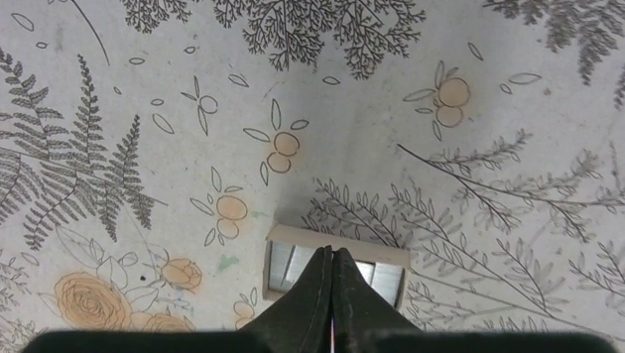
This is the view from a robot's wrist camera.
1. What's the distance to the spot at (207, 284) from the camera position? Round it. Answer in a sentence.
In camera coordinates, the spot at (207, 284) has a depth of 19 cm.
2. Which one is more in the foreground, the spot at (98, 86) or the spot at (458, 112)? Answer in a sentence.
When the spot at (98, 86) and the spot at (458, 112) are compared by distance to the camera, the closer is the spot at (458, 112).
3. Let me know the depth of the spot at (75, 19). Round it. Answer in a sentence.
The spot at (75, 19) appears at a camera distance of 16 cm.
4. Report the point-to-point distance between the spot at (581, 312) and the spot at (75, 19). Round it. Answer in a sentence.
In the real scene, the spot at (581, 312) and the spot at (75, 19) are separated by 22 cm, point to point.
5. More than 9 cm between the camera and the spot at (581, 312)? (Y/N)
Y.
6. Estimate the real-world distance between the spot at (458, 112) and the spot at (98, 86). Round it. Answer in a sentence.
From the spot at (458, 112) to the spot at (98, 86) it is 13 cm.
